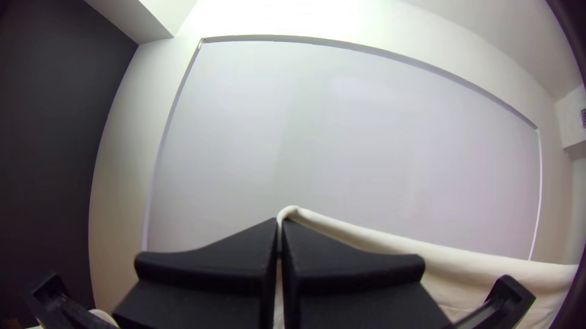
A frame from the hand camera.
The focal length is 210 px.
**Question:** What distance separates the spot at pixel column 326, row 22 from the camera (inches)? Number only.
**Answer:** 29.1

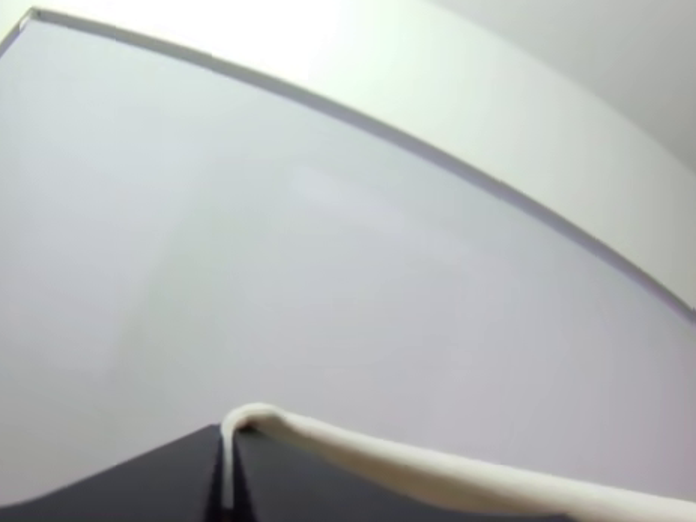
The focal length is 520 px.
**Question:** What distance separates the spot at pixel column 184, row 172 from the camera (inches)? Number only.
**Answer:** 30.8

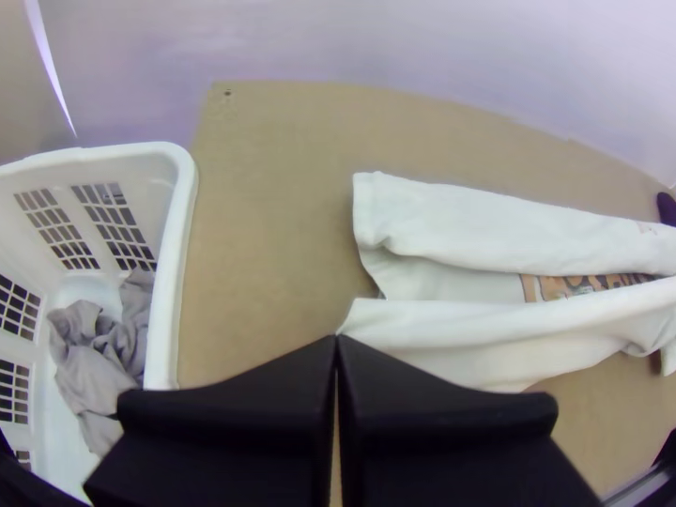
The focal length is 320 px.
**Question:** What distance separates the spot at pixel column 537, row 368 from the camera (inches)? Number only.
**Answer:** 7.4

